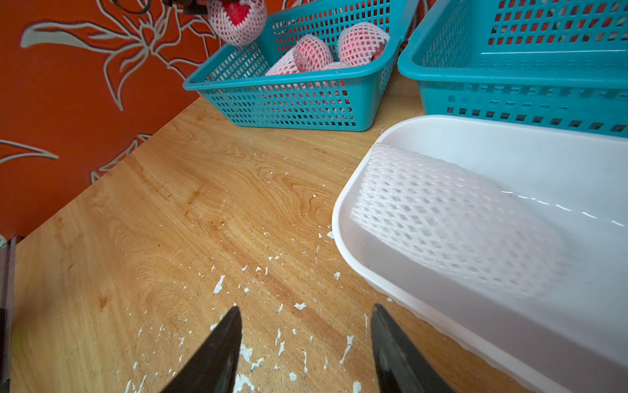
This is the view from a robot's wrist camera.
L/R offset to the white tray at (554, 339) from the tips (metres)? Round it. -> 0.17 metres right
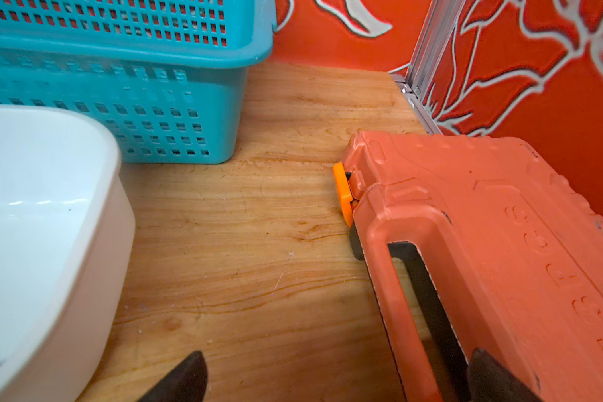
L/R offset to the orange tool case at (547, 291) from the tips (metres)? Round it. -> 0.12 metres right
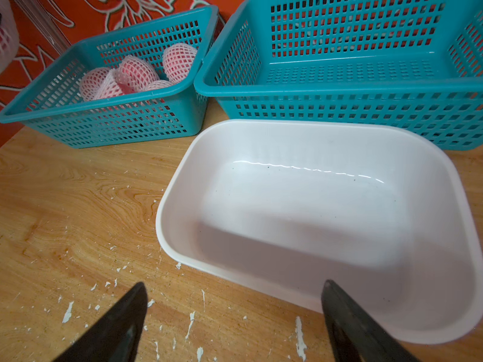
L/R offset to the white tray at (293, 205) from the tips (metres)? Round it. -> 0.07 metres right
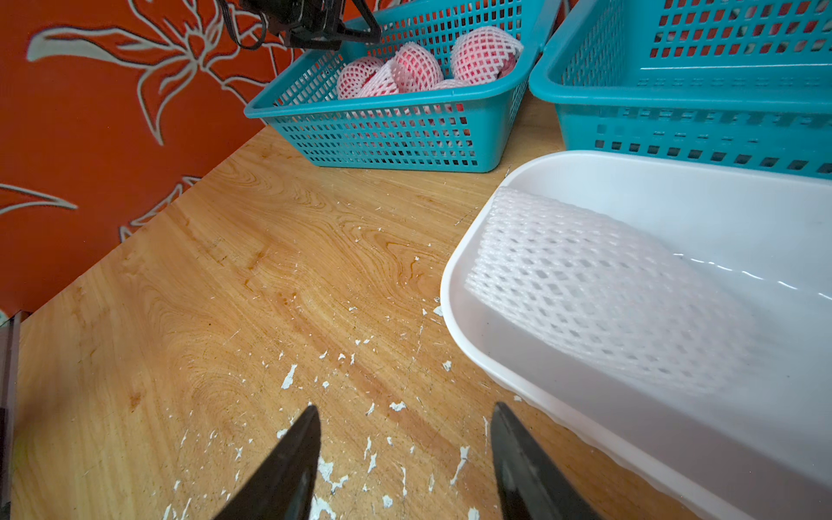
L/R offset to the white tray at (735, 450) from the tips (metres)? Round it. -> 0.16 metres right
